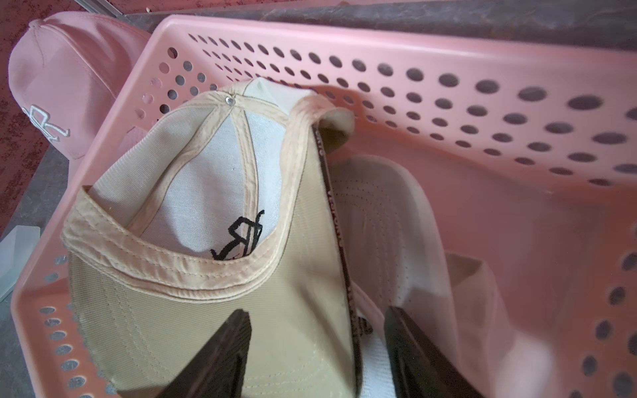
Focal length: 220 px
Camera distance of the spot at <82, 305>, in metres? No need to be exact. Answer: About 0.16 m.
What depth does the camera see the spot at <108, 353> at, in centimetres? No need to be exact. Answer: About 15 cm.
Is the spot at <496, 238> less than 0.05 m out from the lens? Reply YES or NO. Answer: NO.
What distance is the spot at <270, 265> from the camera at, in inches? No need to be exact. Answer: About 6 in.
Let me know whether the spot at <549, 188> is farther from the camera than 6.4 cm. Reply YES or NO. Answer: YES.
